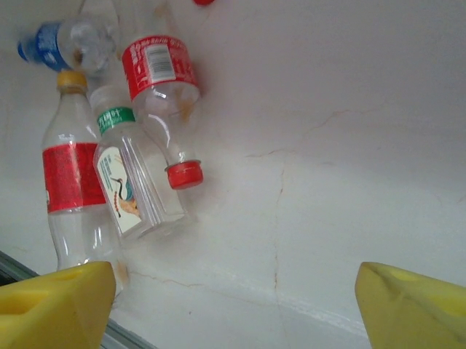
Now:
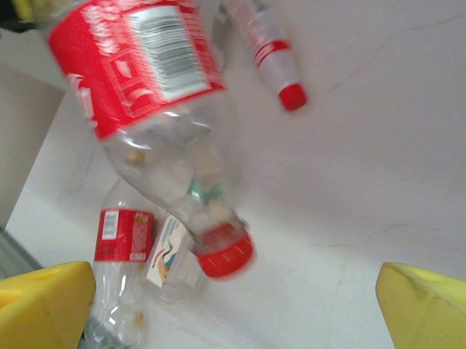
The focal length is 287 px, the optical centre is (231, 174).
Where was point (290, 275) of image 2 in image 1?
[229, 194]
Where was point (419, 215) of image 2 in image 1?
[355, 97]
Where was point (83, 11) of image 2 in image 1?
moved
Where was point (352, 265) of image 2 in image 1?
[291, 168]
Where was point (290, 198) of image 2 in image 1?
[219, 110]
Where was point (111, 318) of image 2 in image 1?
hidden
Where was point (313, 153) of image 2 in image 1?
[237, 52]
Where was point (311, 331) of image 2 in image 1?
[257, 247]
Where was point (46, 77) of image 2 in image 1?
out of view
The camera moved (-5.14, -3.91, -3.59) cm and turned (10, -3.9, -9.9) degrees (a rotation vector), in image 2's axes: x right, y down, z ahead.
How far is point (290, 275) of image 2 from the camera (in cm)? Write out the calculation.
Match in image 1: (229, 194)
Lens distortion: small
With the camera's turn undone = (229, 194) rotated by (-10, 3.9, 9.9) degrees = (241, 246)
Parallax in x = 241 - 290 = -49 px
Pixels from centre = 241 - 231 = 10 px
Depth = (focal length × move right - pixels from centre × move ahead) / parallax = (287 × (-5.14) - 10 × (-3.59)) / (-49) = (-1475.18 - (-35.9)) / (-49) = -1439.28 / (-49) = 29.4 cm
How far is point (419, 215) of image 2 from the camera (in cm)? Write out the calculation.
Match in image 1: (355, 97)
Lens distortion: small
With the camera's turn undone = (355, 97) rotated by (-10, 3.9, 9.9) degrees = (383, 171)
Parallax in y = 171 - 215 = -44 px
Pixels from centre = 171 - 174 = -3 px
Depth = (focal length × move down - pixels from centre × move ahead) / parallax = (287 × (-3.91) - (-3) × (-3.59)) / (-44) = (-1122.17 - 10.77) / (-44) = -1132.94 / (-44) = 25.7 cm
